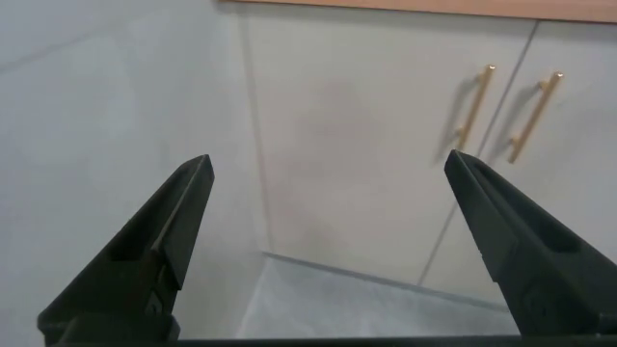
### i need the depth for the surface at (x=437, y=48)
(A) 10 inches
(B) 31 inches
(C) 17 inches
(C)

### Distance of the surface at (x=583, y=110) from the lens?
(A) 26 inches
(B) 18 inches
(C) 38 inches
(B)

### Distance between the surface at (x=369, y=169) and the surface at (x=379, y=190) please
(A) 2 inches
(B) 7 inches
(C) 5 inches
(D) 3 inches
(A)

### is the camera less than 12 inches away from the surface at (x=379, y=190)
(A) Yes
(B) No
(B)

### Tell me the distance from the viewpoint to the surface at (x=334, y=179).
(A) 71 inches
(B) 117 inches
(C) 43 inches
(D) 26 inches
(D)

